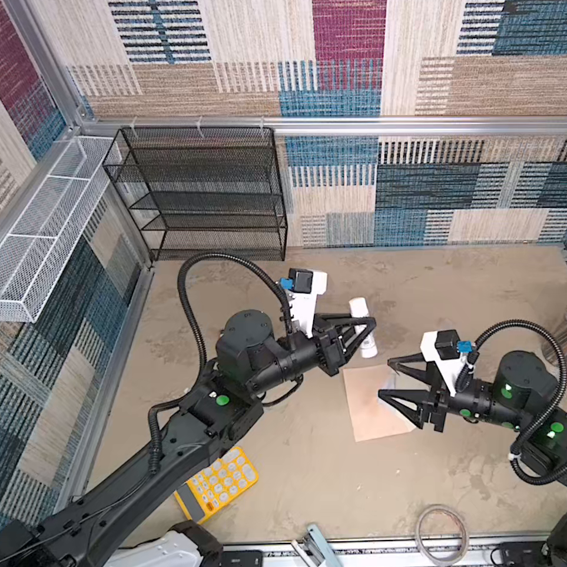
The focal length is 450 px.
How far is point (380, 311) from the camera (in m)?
1.11
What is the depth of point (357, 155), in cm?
104.6
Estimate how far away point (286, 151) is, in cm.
103.4
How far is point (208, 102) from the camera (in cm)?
93.1
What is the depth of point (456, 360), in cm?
59.1
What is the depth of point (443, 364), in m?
0.60
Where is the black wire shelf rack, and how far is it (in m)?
(195, 190), 1.117 m
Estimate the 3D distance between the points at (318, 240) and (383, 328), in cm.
33.6
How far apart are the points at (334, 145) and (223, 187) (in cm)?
30.1
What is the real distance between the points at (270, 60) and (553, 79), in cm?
57.0
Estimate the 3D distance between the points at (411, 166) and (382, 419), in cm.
58.8
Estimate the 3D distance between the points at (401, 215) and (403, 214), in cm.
0.6
